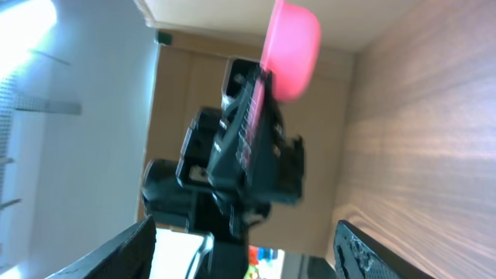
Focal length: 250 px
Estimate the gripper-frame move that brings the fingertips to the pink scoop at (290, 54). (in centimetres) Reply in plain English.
In the end effector's own frame, reaching the pink scoop at (290, 54) takes a move of 2.8 cm to the right, 5.4 cm up and 9.6 cm forward.
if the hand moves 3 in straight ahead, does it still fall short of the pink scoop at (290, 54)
yes
